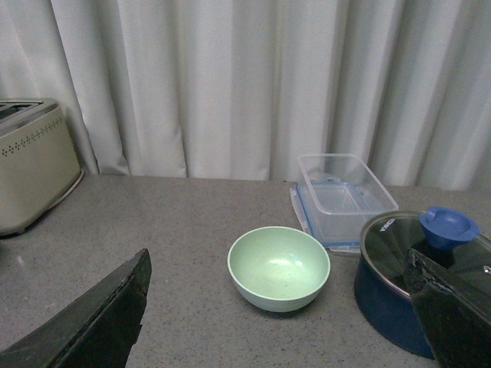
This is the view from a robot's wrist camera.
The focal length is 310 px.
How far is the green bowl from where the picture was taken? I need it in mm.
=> 459
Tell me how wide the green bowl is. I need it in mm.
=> 130
